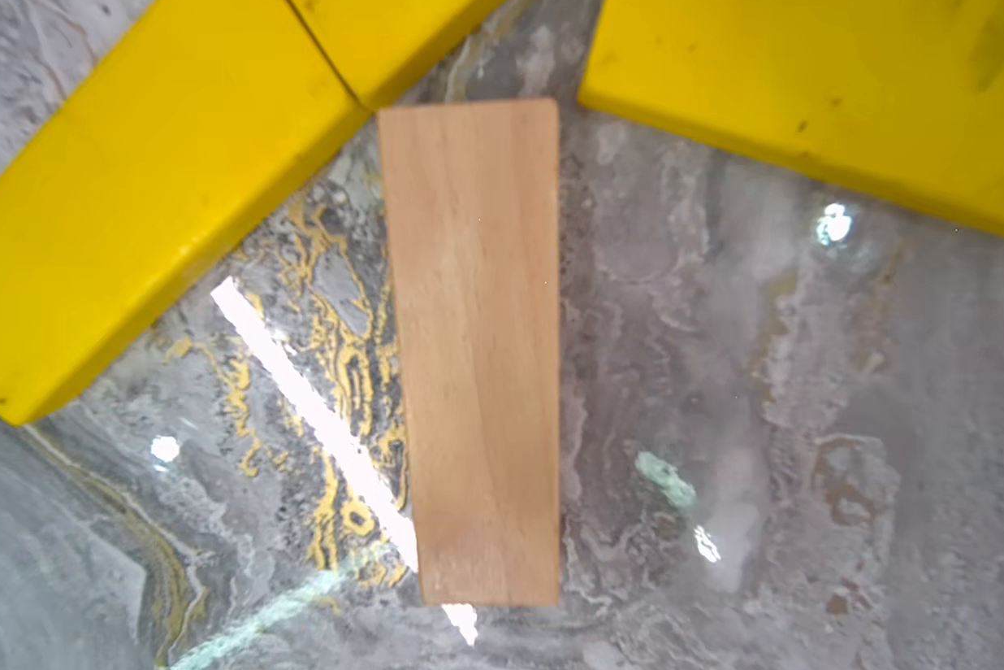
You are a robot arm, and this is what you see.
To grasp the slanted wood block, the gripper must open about 29 millimetres.
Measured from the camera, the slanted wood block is 99 millimetres away.
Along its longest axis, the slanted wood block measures 88 millimetres.
